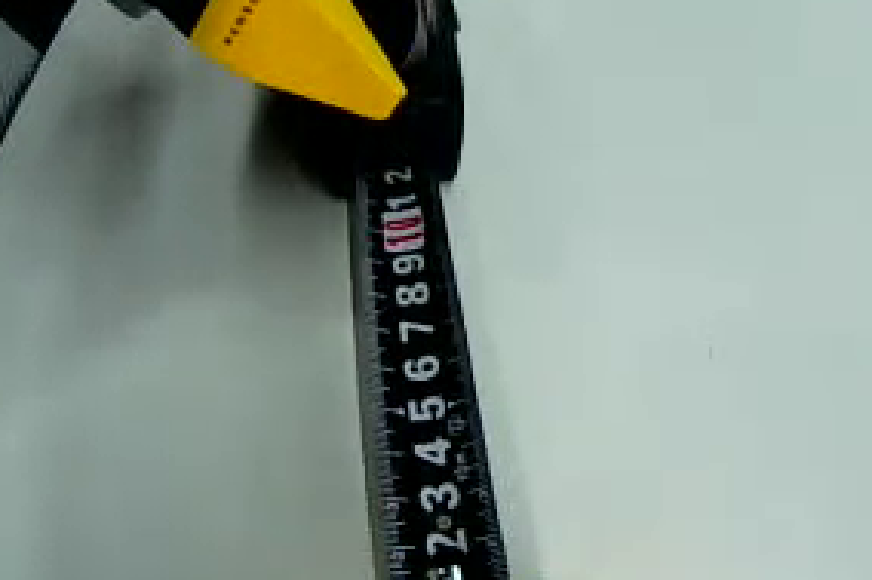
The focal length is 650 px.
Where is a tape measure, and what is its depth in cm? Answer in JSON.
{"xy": [437, 535], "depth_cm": 12.2}
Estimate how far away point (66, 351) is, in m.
0.17
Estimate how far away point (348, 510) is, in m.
0.14
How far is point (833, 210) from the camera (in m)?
0.17
